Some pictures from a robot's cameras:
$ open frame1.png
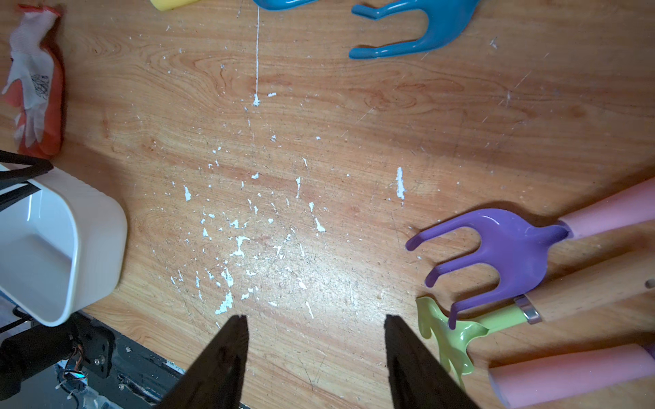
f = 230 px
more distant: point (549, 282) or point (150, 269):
Point (150, 269)
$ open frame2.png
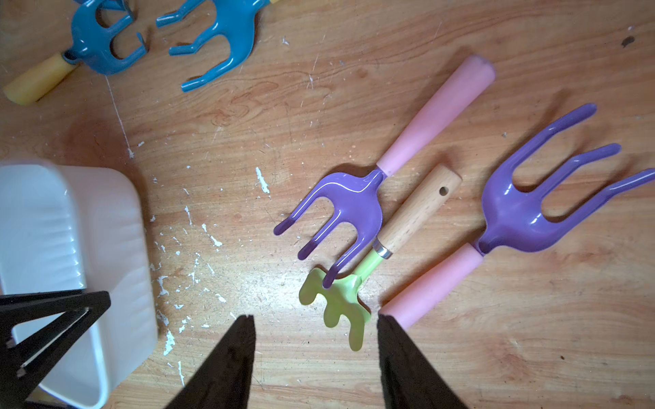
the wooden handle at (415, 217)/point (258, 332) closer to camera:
The wooden handle at (415, 217)
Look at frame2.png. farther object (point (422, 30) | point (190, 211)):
Point (190, 211)
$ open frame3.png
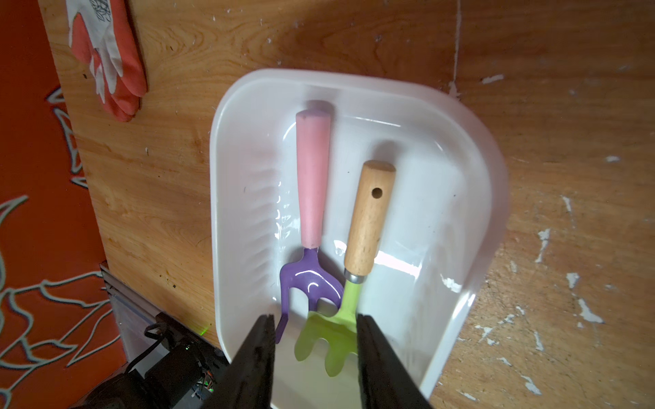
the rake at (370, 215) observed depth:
15.9 cm
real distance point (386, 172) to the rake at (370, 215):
3.0 cm
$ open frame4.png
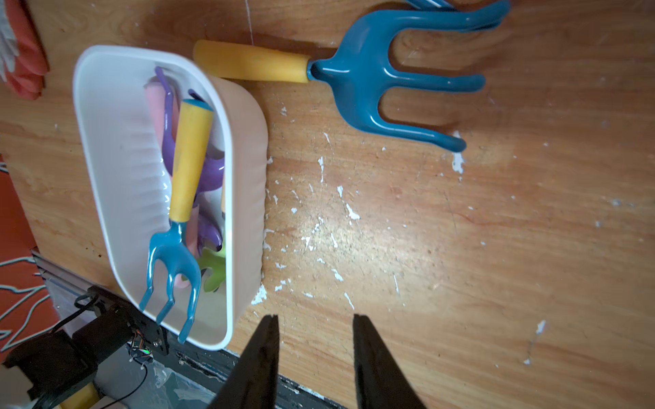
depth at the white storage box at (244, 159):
17.1 cm
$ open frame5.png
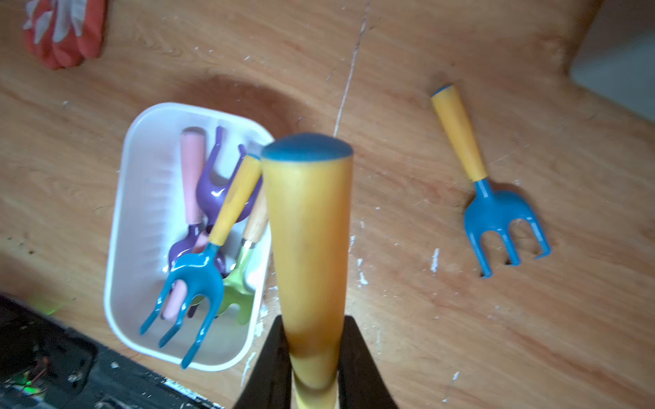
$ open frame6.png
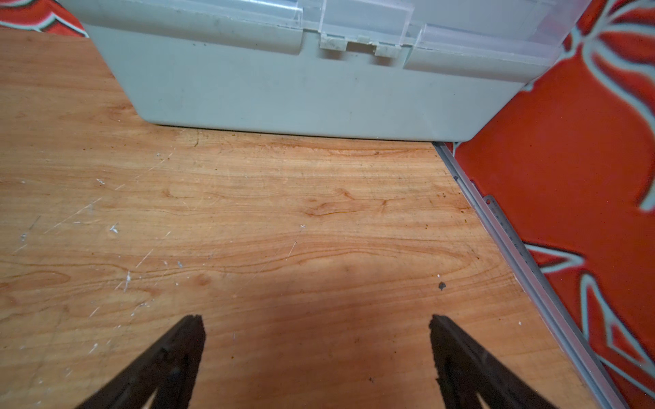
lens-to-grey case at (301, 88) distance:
21.5 cm
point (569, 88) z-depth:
21.5 cm
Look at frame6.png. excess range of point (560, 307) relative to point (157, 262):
5.6 cm
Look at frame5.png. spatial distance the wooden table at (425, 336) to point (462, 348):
4.7 cm
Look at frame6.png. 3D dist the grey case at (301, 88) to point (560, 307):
31.4 cm
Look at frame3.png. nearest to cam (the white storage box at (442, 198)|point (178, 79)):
The white storage box at (442, 198)
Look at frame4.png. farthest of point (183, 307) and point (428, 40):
Point (183, 307)
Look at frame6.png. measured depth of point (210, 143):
24.1 cm
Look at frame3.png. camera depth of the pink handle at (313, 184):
17.6 cm
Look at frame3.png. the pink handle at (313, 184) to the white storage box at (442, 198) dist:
9.2 cm
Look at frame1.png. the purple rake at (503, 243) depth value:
18.8 cm
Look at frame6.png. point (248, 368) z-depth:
13.6 cm
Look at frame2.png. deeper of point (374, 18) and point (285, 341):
Point (285, 341)
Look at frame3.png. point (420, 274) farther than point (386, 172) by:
2.7 cm
